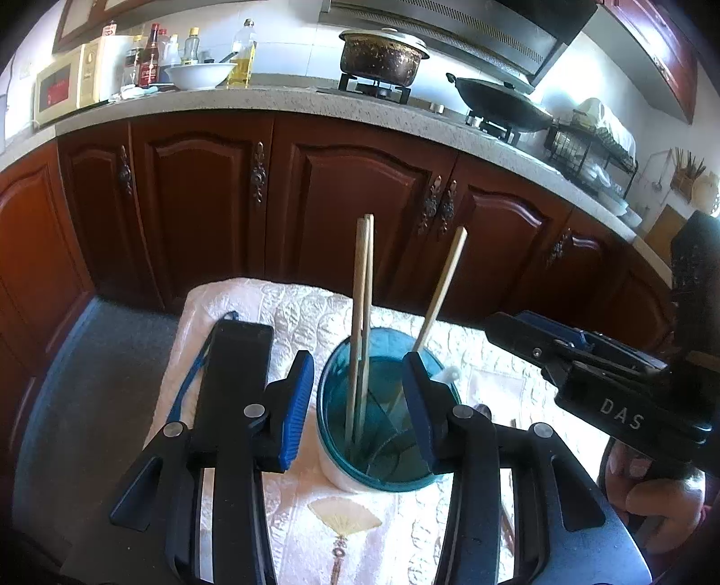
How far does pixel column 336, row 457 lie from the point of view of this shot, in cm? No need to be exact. About 15 cm.
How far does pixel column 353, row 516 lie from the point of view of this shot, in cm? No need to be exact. About 21 cm.
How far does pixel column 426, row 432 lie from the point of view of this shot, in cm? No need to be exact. About 7 cm.
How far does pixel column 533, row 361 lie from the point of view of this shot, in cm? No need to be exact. About 11 cm.
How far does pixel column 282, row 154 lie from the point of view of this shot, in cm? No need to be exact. About 52 cm.
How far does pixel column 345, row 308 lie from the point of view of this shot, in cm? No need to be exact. About 34 cm.
